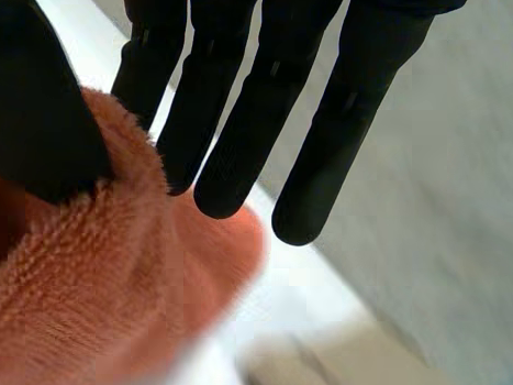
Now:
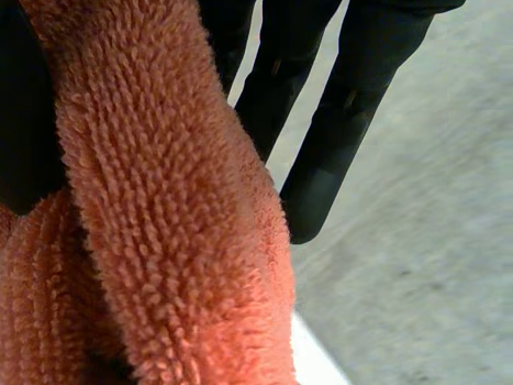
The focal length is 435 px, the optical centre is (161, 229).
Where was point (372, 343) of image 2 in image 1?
[282, 168]
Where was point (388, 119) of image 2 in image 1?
out of view
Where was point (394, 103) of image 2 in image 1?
out of view
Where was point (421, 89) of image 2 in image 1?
out of view
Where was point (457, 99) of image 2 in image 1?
out of view
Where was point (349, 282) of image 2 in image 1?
hidden
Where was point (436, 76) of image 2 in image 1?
out of view
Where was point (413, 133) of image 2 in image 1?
out of view
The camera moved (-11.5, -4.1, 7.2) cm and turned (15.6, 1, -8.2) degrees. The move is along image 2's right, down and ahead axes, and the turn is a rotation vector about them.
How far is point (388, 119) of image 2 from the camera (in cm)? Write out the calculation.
Same point in image 1: out of view, so can't triangulate
Depth by eye ≈ 62.0 cm
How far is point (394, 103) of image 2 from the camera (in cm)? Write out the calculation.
Same point in image 1: out of view, so can't triangulate
Depth by eye ≈ 61.7 cm
